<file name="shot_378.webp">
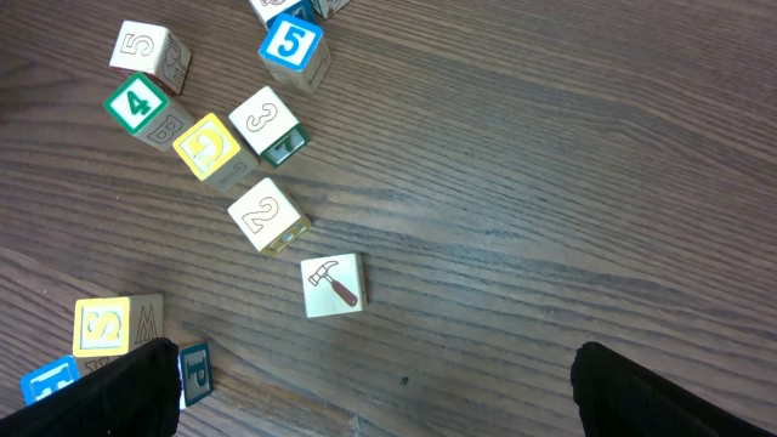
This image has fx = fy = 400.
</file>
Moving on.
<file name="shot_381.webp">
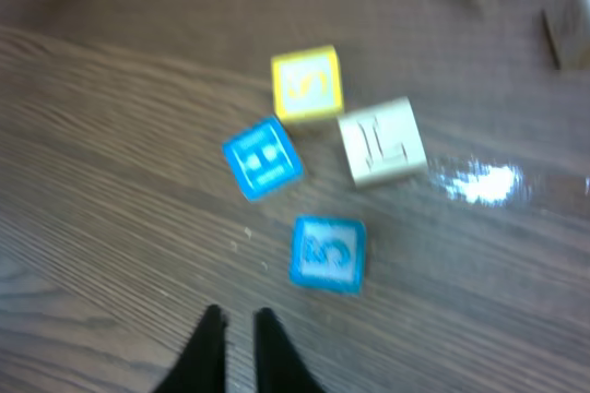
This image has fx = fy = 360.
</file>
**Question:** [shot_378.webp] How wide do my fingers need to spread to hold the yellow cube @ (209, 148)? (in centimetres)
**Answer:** 4.0 centimeters

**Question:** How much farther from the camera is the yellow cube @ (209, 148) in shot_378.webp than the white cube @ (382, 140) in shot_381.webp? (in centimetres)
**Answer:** 7.1 centimeters

